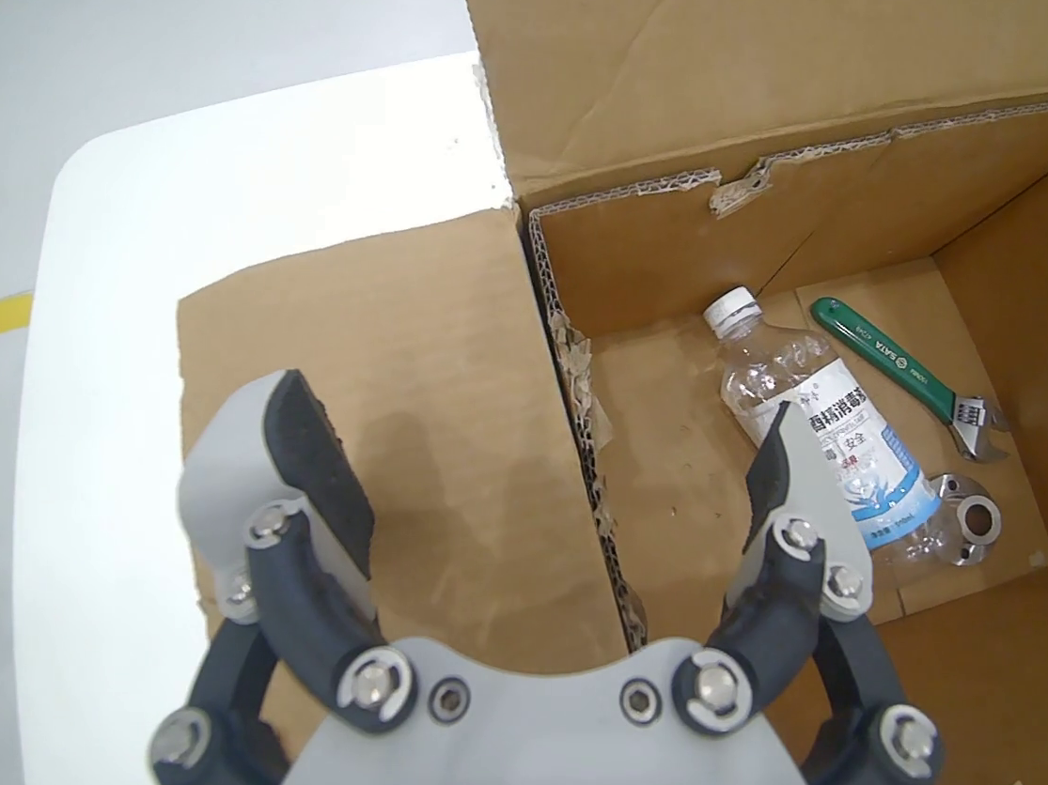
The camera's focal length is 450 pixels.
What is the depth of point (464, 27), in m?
1.168
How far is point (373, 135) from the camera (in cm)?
35.7
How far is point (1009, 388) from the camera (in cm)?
28.0
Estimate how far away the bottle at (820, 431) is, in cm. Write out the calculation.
Real size ≈ 19.3 cm
Edge pixels: (722, 297), (914, 561)
Size in pixels = √((914 - 722)² + (561 - 297)²) = 326 px
Distance from the camera = focal length · real size / size in pixels = 450 · 19.3 / 326 = 26.6 cm
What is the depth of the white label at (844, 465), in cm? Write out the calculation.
Real size ≈ 8.9 cm
Edge pixels: (789, 390), (898, 537)
Size in pixels = √((898 - 789)² + (537 - 390)²) = 183 px
Distance from the camera = focal length · real size / size in pixels = 450 · 8.9 / 183 = 21.9 cm
